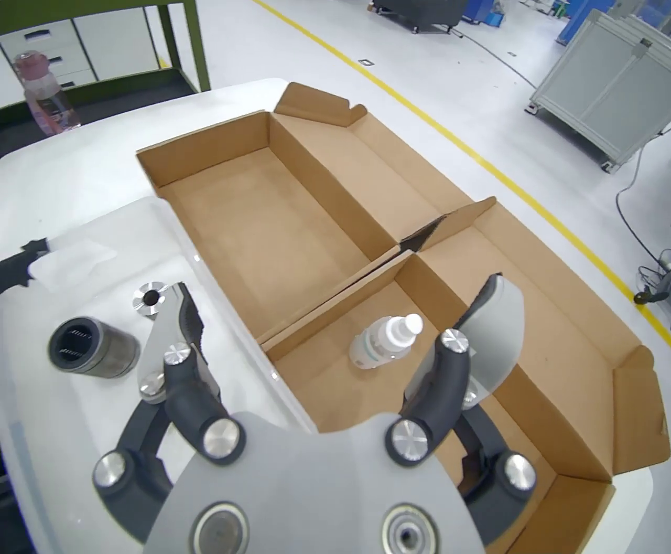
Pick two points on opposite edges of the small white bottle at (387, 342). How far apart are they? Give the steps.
Real span ≈ 3.9 cm
Edges: (378, 319), (394, 359)
Span in the image = sqrt((394 - 378)^2 + (359 - 319)^2) = 43 px
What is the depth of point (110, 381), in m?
0.257
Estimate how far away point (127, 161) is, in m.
0.405
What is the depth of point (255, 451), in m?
0.055
